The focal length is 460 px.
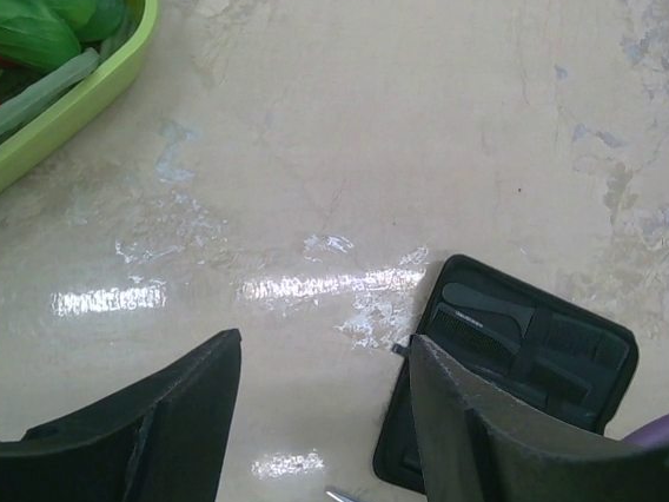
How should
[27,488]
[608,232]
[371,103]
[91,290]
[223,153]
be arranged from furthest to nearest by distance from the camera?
[608,232] > [371,103] > [223,153] > [91,290] > [27,488]

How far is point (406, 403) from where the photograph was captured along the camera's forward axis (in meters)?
0.403

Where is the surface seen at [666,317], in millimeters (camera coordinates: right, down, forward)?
(366, 73, 488)

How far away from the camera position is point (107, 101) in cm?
38.0

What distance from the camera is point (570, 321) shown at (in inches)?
16.99

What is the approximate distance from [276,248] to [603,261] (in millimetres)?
349

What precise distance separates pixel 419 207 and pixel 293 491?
0.921ft

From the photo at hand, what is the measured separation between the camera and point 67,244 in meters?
0.379

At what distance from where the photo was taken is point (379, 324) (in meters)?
0.421

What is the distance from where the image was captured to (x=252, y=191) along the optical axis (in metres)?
0.417

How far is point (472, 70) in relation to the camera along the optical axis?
487 mm

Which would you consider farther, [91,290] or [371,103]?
[371,103]

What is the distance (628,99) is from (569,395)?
13.76 inches

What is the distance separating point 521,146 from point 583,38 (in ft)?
0.552

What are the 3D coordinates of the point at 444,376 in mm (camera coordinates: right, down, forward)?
(25, 29, 103)

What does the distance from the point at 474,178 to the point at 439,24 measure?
0.170 m

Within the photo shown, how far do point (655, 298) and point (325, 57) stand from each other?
43.7cm

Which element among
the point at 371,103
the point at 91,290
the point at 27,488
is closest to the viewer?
the point at 27,488

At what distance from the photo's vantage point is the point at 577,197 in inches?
19.24

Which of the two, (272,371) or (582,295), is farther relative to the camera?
(582,295)

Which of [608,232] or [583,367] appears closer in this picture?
[583,367]

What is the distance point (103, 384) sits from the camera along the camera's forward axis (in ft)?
1.201

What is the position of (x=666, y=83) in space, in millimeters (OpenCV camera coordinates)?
(400, -202, 542)
